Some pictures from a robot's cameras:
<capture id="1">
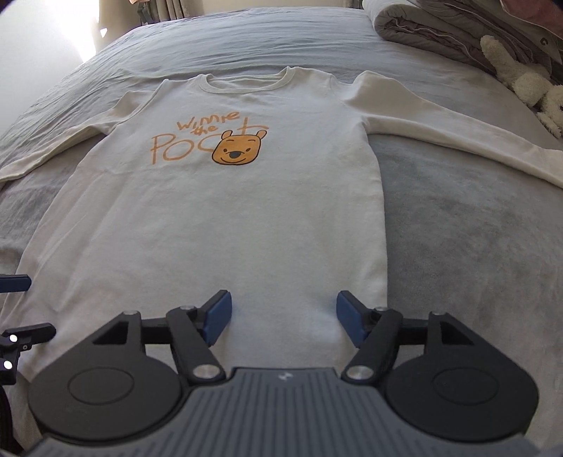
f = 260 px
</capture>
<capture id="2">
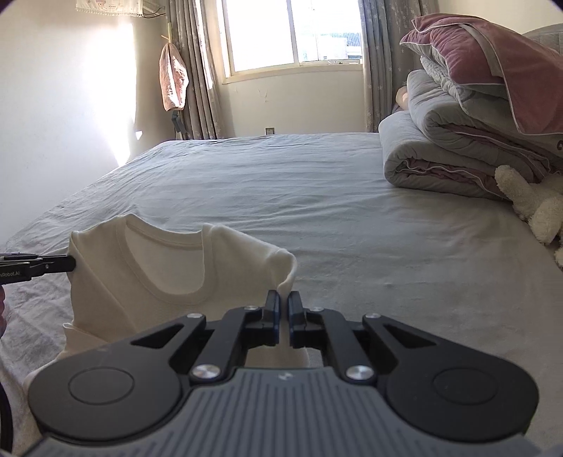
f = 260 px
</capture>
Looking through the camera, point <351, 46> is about 1926mm away.
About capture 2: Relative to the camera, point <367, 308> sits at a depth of 311mm.
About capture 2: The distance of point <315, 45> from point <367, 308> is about 2544mm.
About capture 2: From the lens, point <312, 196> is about 622mm away.
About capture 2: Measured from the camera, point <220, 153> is 1183mm away.
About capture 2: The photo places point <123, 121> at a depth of 1837mm.
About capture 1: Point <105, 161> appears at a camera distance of 258mm.
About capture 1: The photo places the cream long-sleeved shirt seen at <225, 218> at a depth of 195mm.
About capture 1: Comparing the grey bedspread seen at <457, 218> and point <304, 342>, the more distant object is the grey bedspread seen at <457, 218>.
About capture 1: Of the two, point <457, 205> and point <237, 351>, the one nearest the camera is point <237, 351>.
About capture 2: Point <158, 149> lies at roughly 1464mm from the camera.
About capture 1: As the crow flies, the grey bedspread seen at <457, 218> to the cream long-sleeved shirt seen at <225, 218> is 190mm.
